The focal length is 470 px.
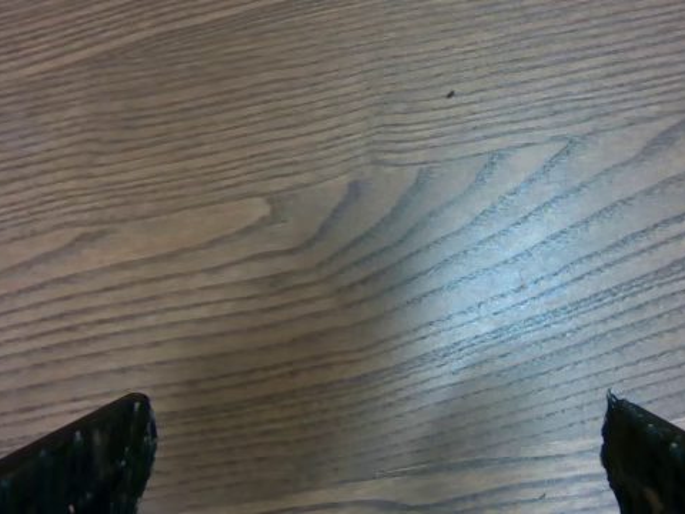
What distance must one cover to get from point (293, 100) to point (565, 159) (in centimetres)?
12.2

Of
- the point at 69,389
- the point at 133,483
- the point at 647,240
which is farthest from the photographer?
the point at 69,389

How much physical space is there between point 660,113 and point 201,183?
0.201 metres

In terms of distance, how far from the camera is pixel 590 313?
179mm

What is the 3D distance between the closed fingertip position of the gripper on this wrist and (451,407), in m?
0.098

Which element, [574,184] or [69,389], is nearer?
[574,184]

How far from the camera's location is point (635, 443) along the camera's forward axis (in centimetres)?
7.9

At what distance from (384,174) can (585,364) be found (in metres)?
0.113

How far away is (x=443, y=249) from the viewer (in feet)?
0.627

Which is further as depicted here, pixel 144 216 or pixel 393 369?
pixel 144 216

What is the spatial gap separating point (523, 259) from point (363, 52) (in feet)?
0.380

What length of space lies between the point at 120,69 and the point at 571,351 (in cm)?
23.7

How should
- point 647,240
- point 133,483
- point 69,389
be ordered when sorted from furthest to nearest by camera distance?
point 69,389 > point 647,240 > point 133,483

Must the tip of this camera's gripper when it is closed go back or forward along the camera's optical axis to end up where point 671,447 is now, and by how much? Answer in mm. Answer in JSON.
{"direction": "back", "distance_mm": 25}

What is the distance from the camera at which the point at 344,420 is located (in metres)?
0.188

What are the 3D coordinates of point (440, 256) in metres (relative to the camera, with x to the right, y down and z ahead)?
(0.041, 0.000, 0.191)

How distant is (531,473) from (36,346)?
0.703ft

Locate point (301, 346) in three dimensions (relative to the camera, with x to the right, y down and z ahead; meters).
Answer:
(-0.016, 0.037, 0.195)

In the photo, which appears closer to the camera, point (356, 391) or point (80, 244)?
point (356, 391)

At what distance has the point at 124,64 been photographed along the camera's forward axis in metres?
0.226

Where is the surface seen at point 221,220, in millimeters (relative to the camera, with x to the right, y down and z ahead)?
(-52, -16, 208)

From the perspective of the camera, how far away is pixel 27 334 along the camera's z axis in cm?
21.4

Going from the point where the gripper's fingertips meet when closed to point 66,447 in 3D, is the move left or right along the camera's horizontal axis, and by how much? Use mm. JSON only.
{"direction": "left", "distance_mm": 50}

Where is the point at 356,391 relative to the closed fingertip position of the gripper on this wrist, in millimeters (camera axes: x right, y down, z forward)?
(-2, 21, 94)

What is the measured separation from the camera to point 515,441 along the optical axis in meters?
0.177

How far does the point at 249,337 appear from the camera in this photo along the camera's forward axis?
0.198 meters

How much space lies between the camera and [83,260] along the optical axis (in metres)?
0.215
